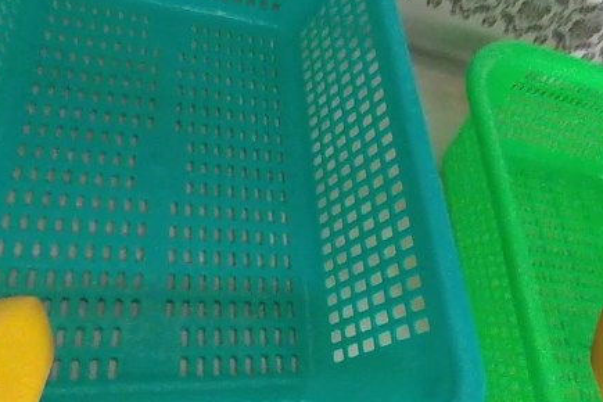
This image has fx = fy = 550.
the teal basket located at column 154, row 130 sideways distance from gripper: left: 4.2 in
forward gap from the fingertips along the gripper's axis to the teal basket located at column 154, row 130: 9.7 in
